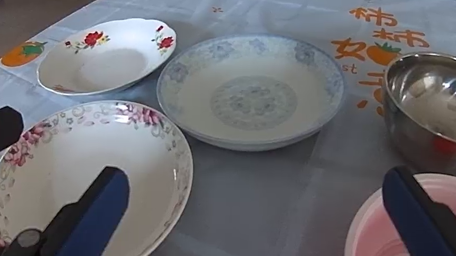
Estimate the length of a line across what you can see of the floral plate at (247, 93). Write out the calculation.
Actual size ≈ 17.0 cm
Edges: (158, 97), (344, 88)
Size in pixels = √((344 − 158)² + (97 − 88)²) = 186 px
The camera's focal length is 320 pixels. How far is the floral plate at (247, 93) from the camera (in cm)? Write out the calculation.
Distance = focal length × actual size ÷ size in pixels = 320 × 17.0 ÷ 186 = 29.2 cm
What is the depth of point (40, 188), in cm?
21.5
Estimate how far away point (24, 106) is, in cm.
31.2
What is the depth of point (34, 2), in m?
3.087
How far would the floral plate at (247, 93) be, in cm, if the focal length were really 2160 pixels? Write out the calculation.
Distance = focal length × actual size ÷ size in pixels = 2160 × 17.0 ÷ 186 = 197.4 cm
